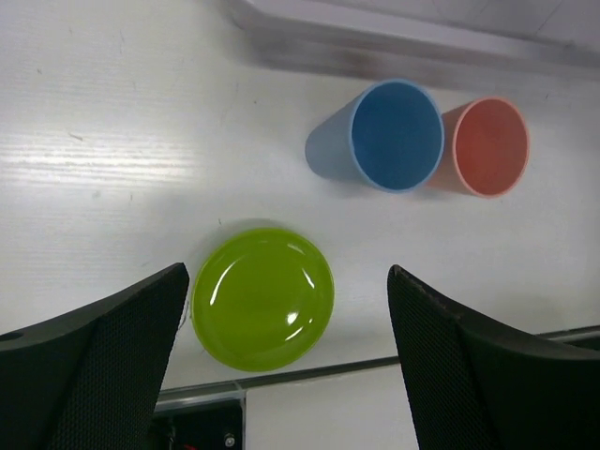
Give the range difference of the point at (569, 77) relative to the point at (210, 424). Measure in centimetres. Number only.
Answer: 12.8
Looking at this photo, would you say the point at (485, 210) is nearer to the camera than the green plate at (263, 298)? Yes or no?
Answer: No
Please report the distance between the lens and the point at (288, 49). Measure in centimetres. Number only.
Answer: 37.3
Find the depth of the point at (217, 359). Measure in centimetres. Number only.
Answer: 36.4
